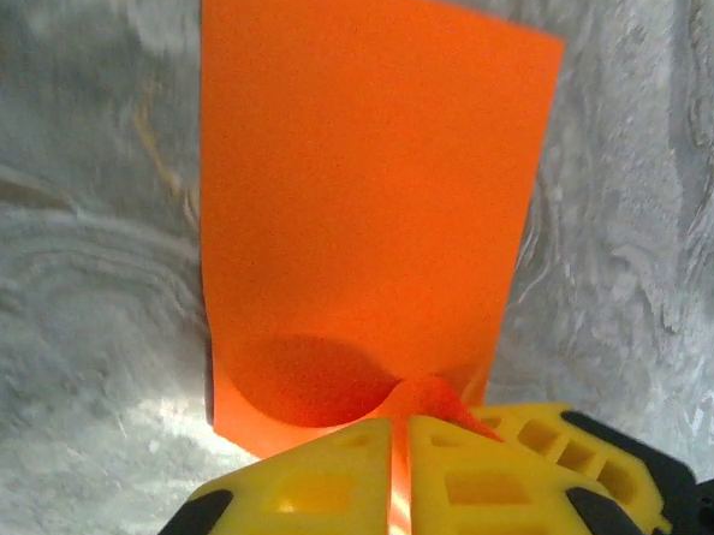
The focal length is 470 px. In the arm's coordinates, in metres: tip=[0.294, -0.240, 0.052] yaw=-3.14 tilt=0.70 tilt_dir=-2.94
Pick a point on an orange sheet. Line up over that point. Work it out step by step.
Orange sheet: pixel (375, 113)
Going straight down, the gripper lands at: (308, 371)
Error right in the image ≈ 0.021 m
Error up in the image ≈ 0.062 m
Image right, in the arm's axes = (cos(yaw), sin(yaw)) = (cos(-3.14), sin(-3.14)) = (-1.000, -0.002)
Image up, in the arm's axes = (-sin(yaw), cos(yaw)) = (0.002, -1.000)
Move = error right × image right + error up × image up = 0.021 × (-1.000, -0.002) + 0.062 × (0.002, -1.000) = (-0.021, -0.062) m
New position = tip + move = (0.294, -0.240) + (-0.021, -0.062) = (0.273, -0.302) m
Length of the move = √((-0.021)² + (-0.062)²) = 0.065 m
Already lined up (within 0.02 m)? 0.065 ≥ 0.02, so no
